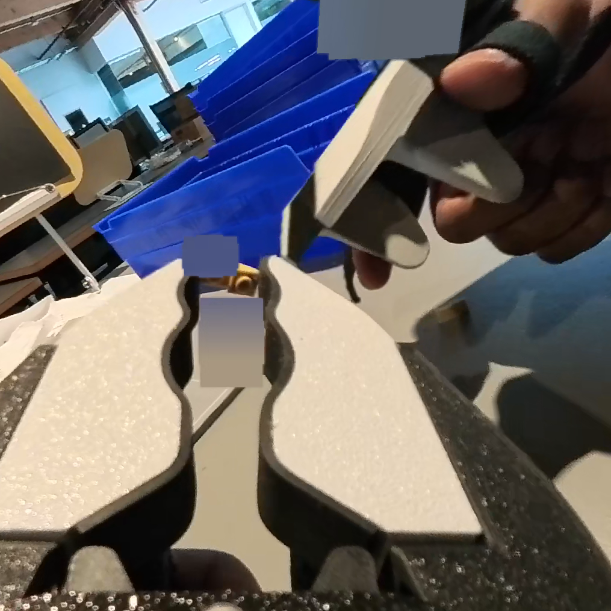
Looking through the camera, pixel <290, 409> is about 0.081 m away.
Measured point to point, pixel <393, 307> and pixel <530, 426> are 0.126 m apart.
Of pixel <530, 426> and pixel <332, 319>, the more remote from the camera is pixel <530, 426>.
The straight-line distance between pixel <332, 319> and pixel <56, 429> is 0.057 m.
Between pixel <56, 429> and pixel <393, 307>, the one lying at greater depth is pixel <393, 307>.
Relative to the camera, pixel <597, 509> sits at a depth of 0.169 m.
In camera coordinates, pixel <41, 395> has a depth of 0.076 m.
